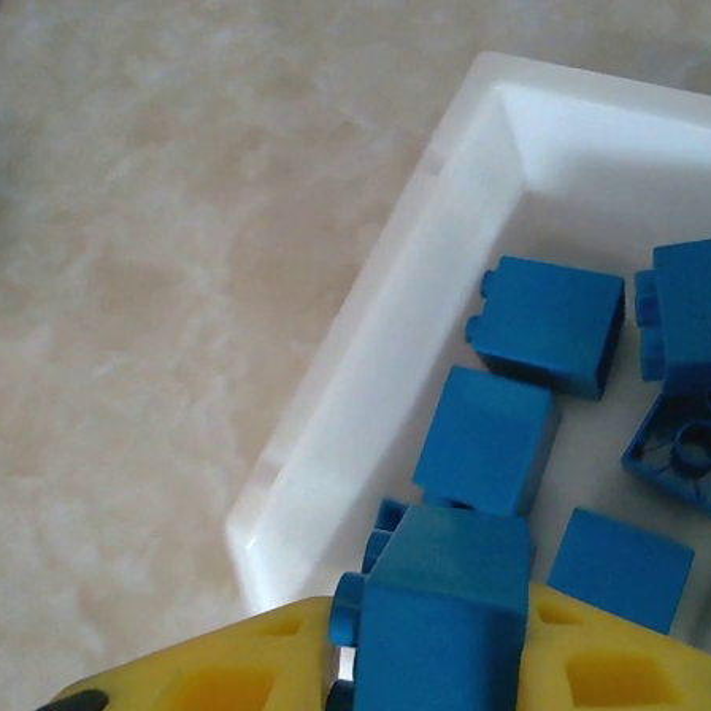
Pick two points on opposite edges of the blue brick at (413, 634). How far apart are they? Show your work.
Actual span ≈ 2.4 cm
Endpoints: (331, 631), (523, 639)
Span in the image = sqrt((523 - 331)^2 + (639 - 631)^2) = 192 px
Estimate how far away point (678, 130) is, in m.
0.145
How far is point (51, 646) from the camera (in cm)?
25.7
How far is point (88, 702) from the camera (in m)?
0.061
